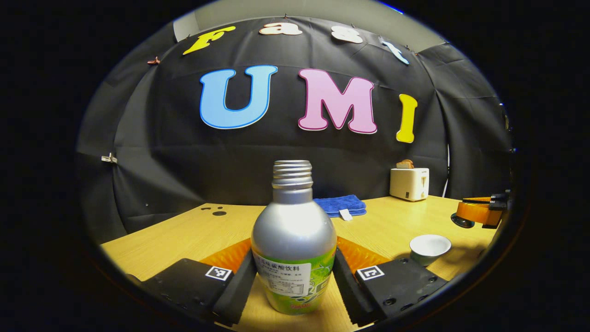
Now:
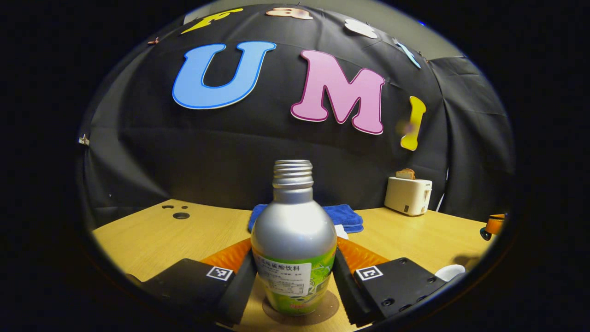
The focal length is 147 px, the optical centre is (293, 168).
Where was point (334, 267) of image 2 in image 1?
on the gripper
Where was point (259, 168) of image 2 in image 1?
hidden
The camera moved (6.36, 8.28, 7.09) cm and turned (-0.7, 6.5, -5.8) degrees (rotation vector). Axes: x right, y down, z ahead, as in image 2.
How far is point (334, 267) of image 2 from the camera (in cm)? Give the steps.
In image 1: it moves with the camera, so can't triangulate
Depth by eye ≈ 8.7 cm
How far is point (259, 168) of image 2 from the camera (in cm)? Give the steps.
In image 1: hidden, so can't triangulate
Depth by eye ≈ 40.9 cm
